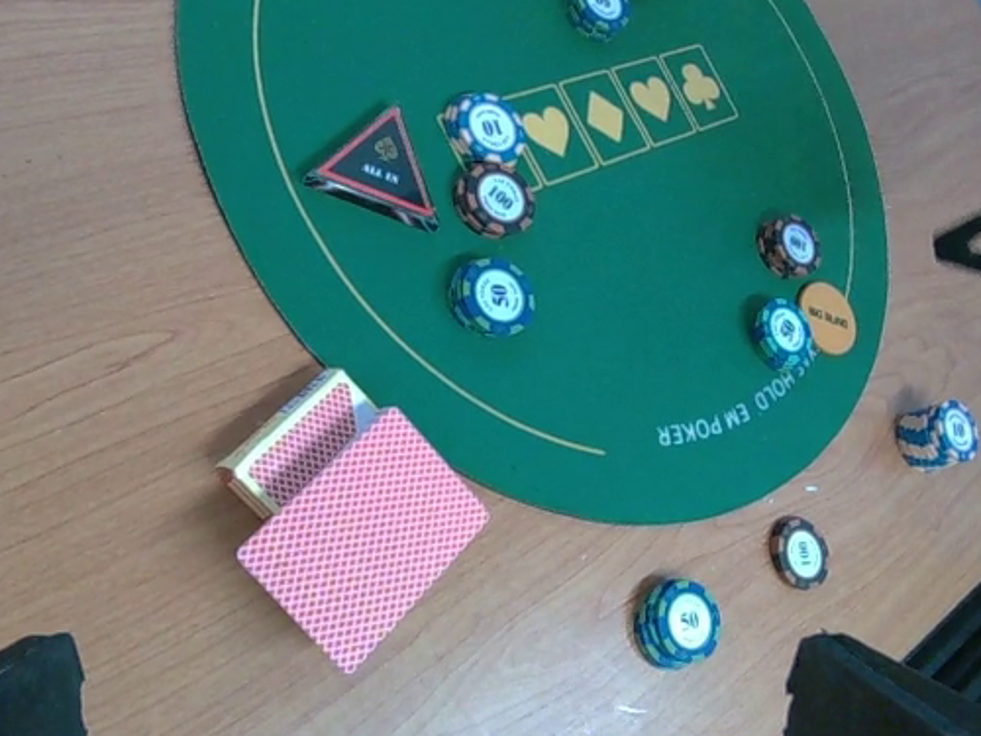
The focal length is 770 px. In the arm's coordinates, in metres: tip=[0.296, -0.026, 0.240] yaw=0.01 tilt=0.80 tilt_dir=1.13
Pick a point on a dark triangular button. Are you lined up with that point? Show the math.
Dark triangular button: pixel (373, 169)
Going straight down, the gripper lands at: (193, 642)
Gap right in the picture: about 0.064 m
Gap up in the picture: about 0.217 m
Picture right, in the arm's axes = (cos(yaw), sin(yaw)) = (cos(0.01), sin(0.01)) = (1.000, 0.010)
Picture up, in the arm's axes = (-sin(yaw), cos(yaw)) = (-0.010, 1.000)
Move = gap right * picture right + gap up * picture up = 0.064 * (1.000, 0.010) + 0.217 * (-0.010, 1.000) = (0.062, 0.218) m
New position = tip + move = (0.296, -0.026) + (0.062, 0.218) = (0.358, 0.192) m
Distance to move = sqrt(0.062^2 + 0.218^2) = 0.227 m
Lined up (within 0.02 m)? 0.227 >= 0.02, so no
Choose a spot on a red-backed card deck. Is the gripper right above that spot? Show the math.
Red-backed card deck: pixel (361, 542)
Going straight down, the gripper lands at: (193, 642)
Gap right in the picture: about 0.056 m
Gap up in the picture: about 0.038 m
Picture right, in the arm's axes = (cos(yaw), sin(yaw)) = (cos(0.01), sin(0.01)) = (1.000, 0.010)
Picture up, in the arm's axes = (-sin(yaw), cos(yaw)) = (-0.010, 1.000)
Move = gap right * picture right + gap up * picture up = 0.056 * (1.000, 0.010) + 0.038 * (-0.010, 1.000) = (0.056, 0.039) m
New position = tip + move = (0.296, -0.026) + (0.056, 0.039) = (0.352, 0.013) m
Distance to move = sqrt(0.056^2 + 0.039^2) = 0.068 m
Lined up (within 0.02 m)? 0.068 >= 0.02, so no
